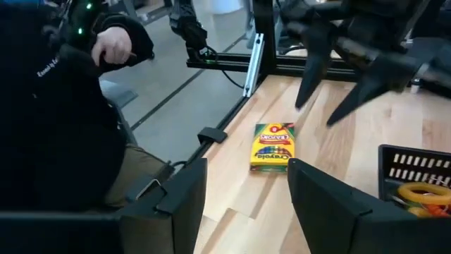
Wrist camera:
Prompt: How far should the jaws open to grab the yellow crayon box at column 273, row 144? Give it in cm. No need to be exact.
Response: About 7 centimetres across.

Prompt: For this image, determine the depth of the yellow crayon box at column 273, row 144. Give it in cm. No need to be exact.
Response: Depth: 39 centimetres.

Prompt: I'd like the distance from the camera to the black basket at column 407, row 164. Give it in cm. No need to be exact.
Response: Depth: 29 centimetres.

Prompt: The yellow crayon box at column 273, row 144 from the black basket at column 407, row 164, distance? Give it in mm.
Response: Close to 185 millimetres.

